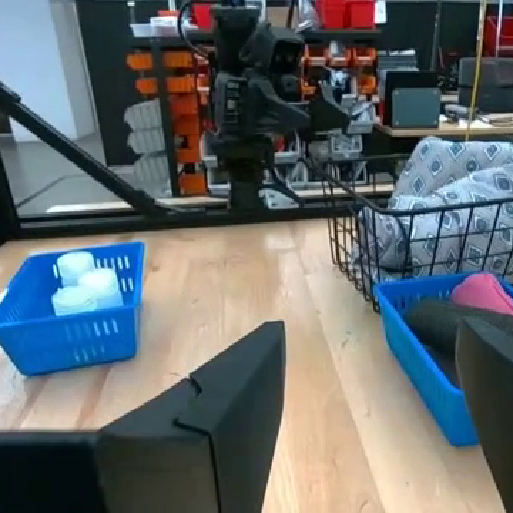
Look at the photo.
Fingertips to the pink block at 488,291, what's the distance? Answer in m. Tell me briefly. -> approx 0.291 m
Where do I need to move, side to side and up and down, to be pointing at the black block at 466,331? Answer in m. Reply in plain English. -> Needs 0.020 m right and 0.006 m up to point at the black block at 466,331.
How far off is the black block at 466,331 from whoever took this picture? Answer in m. Tell me briefly. -> Depth: 0.099 m.
